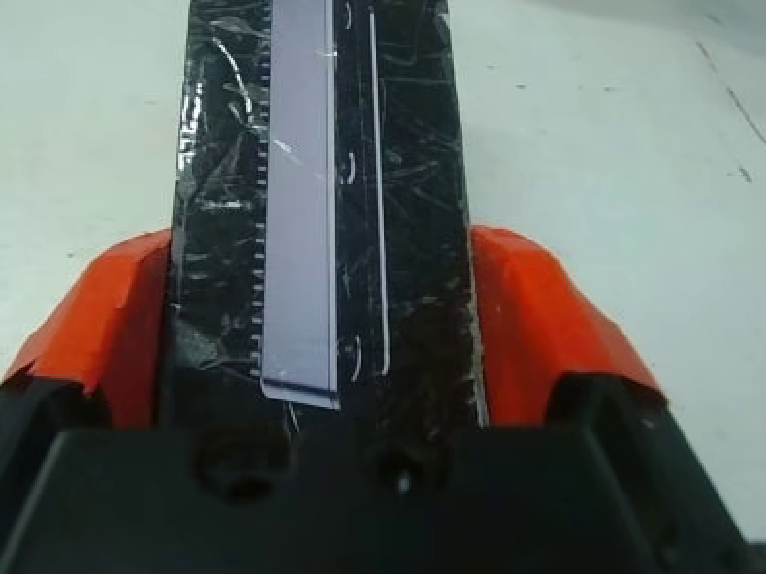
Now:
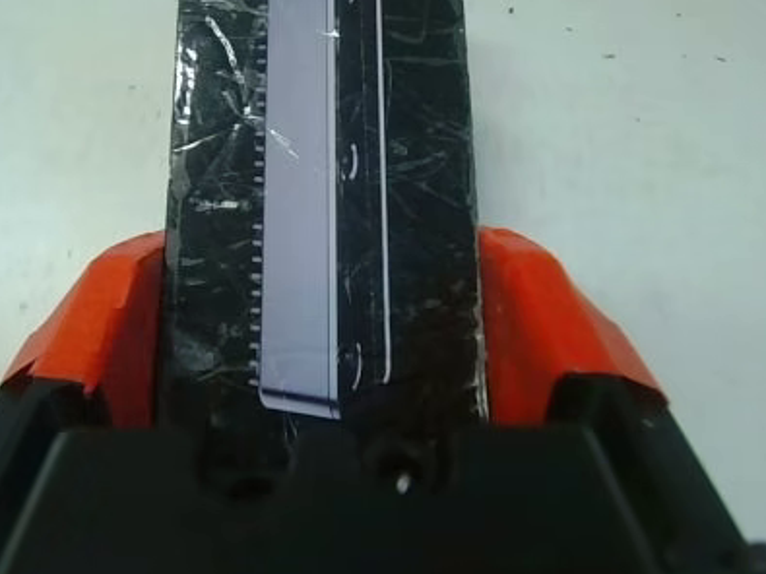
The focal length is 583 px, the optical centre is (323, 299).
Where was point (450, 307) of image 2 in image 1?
moved
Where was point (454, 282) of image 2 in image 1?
moved
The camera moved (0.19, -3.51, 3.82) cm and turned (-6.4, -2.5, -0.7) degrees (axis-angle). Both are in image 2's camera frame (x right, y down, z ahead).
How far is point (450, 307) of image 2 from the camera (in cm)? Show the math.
In image 1: it moved, so can't triangulate
Depth ≈ 10.7 cm
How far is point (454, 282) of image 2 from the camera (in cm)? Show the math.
In image 1: it moved, so can't triangulate
Depth ≈ 10.8 cm
